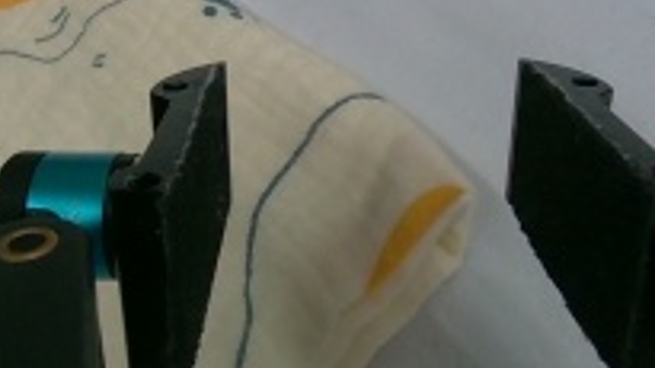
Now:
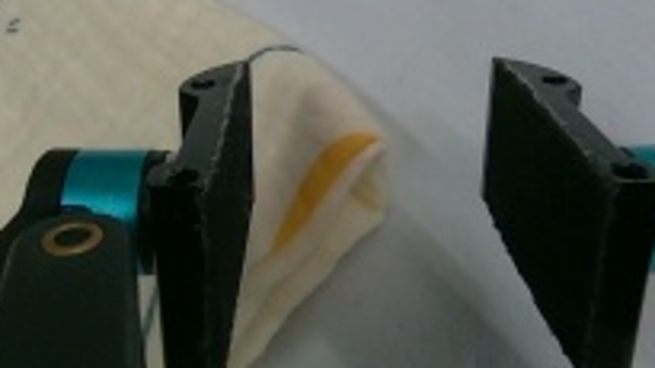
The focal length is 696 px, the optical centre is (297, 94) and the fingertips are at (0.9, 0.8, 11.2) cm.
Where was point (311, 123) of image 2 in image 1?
[399, 171]
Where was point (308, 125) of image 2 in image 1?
[396, 174]
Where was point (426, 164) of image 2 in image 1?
[504, 213]
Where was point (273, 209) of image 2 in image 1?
[363, 253]
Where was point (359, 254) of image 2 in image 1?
[440, 297]
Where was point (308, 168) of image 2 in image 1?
[398, 216]
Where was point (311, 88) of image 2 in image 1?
[397, 136]
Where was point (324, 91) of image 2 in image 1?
[409, 140]
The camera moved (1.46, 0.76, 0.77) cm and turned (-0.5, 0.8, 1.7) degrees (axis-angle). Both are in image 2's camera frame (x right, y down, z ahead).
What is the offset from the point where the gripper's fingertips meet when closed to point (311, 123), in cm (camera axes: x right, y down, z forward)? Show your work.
Same point in image 1: (399, 171)
Lens distortion: small
Without the rotation = (399, 171) rotated by (0.5, -0.8, -1.7) degrees = (391, 162)
Parallax in x = 391 - 311 = 80 px
Pixels from centre = 391 - 297 = 94 px
Depth = (focal length * move right - pixels from centre * move ahead) / parallax = (696 * 1.46 - 94 * 0.77) / 80 = (1016.16 - 72.38) / 80 = 943.78 / 80 = 11.8 cm
Right of the camera = (x - centre x) * depth / focal length = (311 - 297) * 11.8 / 696 = 0.2 cm
Down from the camera = (y - centre y) * depth / focal length = (123 - 94) * 11.8 / 696 = 0.5 cm
Offset = (right, down, depth) - fingertips = (0.2, 0.5, 11.8) - (0.9, 0.8, 11.2) = (-0.7, -0.3, 0.6) cm
Between the fingers? maybe
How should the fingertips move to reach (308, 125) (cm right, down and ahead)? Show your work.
Same point in image 1: (396, 174)
Lens distortion: small
Without the rotation = (396, 174) rotated by (0.5, -0.8, -1.7) degrees = (388, 165)
Parallax in x = 388 - 308 = 80 px
Pixels from centre = 388 - 297 = 91 px
Depth = (focal length * move right - pixels from centre * move ahead) / parallax = (696 * 1.46 - 91 * 0.77) / 80 = (1016.16 - 70.07) / 80 = 946.09 / 80 = 11.8 cm
Right of the camera = (x - centre x) * depth / focal length = (308 - 297) * 11.8 / 696 = 0.2 cm
Down from the camera = (y - centre y) * depth / focal length = (125 - 94) * 11.8 / 696 = 0.5 cm
Offset = (right, down, depth) - fingertips = (0.2, 0.5, 11.8) - (0.9, 0.8, 11.2) = (-0.7, -0.3, 0.6) cm
Between the fingers? maybe
